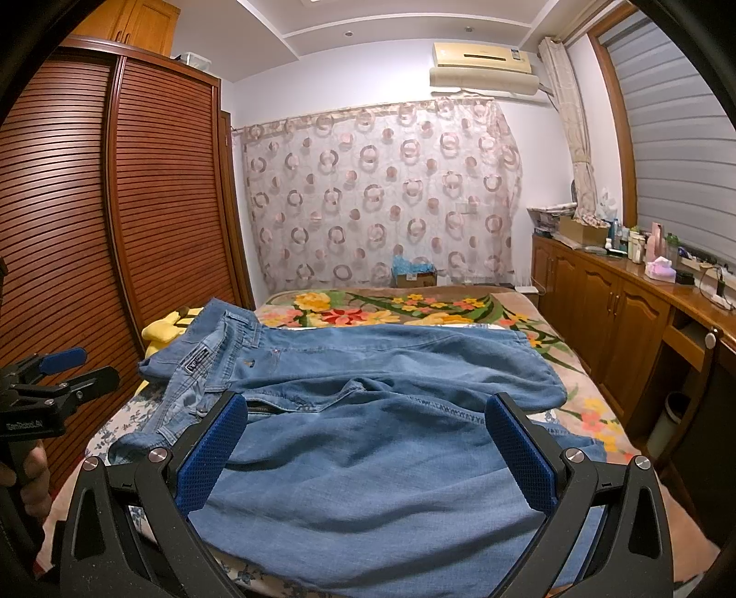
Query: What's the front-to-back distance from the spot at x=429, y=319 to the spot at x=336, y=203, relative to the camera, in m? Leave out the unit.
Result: 0.98
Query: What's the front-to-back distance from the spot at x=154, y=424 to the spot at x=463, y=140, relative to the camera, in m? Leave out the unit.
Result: 1.51
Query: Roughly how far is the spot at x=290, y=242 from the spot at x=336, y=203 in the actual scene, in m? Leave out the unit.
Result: 0.50
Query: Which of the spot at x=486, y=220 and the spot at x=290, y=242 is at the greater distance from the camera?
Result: spot at x=290, y=242
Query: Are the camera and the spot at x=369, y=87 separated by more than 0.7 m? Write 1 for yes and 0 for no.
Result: 1
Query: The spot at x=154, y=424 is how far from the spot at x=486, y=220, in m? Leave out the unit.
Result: 2.16
